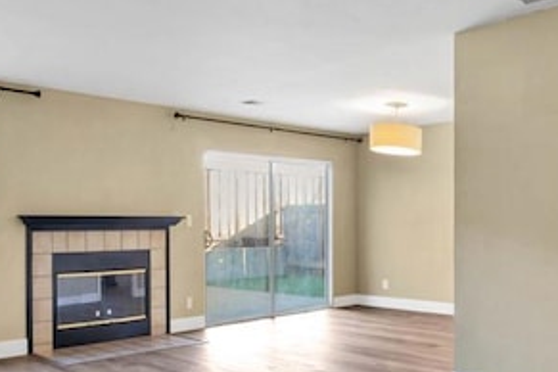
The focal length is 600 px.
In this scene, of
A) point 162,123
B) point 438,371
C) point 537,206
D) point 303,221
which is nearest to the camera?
point 537,206

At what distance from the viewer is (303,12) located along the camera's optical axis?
3.96 m

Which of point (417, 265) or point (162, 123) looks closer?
point (162, 123)

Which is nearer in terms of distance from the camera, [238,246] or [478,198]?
[478,198]

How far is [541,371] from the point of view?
4.07m

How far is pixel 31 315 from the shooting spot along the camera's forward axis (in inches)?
201

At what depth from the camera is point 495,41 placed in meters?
4.39

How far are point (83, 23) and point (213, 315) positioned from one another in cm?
419

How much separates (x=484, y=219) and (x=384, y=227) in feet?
15.3

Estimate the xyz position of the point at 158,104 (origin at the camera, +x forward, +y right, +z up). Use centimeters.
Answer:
(651, -133, 88)

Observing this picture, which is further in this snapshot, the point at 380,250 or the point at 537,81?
the point at 380,250

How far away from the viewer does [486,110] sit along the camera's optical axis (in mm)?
4394

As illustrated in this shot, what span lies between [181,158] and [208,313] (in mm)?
1860

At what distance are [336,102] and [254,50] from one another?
87.9 inches

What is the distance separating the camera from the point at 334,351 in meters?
5.69

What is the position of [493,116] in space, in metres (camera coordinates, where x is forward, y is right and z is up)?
(4.37, 1.36, 0.43)

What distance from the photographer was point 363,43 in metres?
4.68

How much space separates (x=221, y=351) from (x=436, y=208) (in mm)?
4130

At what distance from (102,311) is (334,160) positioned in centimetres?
439

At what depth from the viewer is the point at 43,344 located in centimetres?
515

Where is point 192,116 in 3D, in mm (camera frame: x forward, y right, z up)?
(6894, -1010, 790)

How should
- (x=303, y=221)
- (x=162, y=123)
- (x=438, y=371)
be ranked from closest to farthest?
(x=438, y=371) < (x=162, y=123) < (x=303, y=221)

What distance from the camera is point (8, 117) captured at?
5123 millimetres
